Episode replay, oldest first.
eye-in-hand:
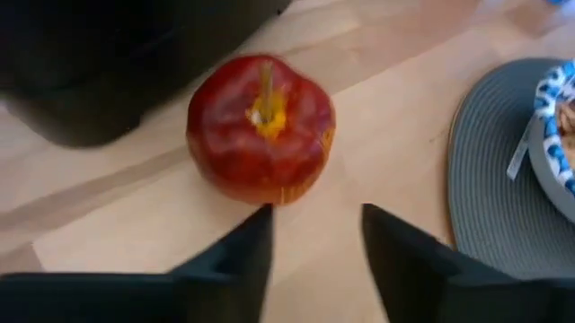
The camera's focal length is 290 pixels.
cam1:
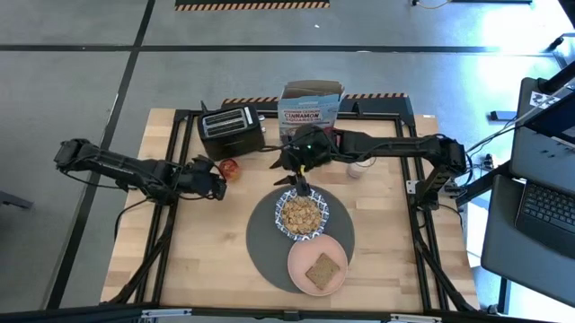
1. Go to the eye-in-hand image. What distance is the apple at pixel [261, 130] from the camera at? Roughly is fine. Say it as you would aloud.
Eleven centimetres.
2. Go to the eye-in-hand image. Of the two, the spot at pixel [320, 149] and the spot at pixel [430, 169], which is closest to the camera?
The spot at pixel [320, 149].
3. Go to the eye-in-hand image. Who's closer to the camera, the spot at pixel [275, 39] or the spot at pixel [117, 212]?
The spot at pixel [117, 212].
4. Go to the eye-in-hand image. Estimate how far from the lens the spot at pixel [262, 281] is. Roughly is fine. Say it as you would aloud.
Eight centimetres.
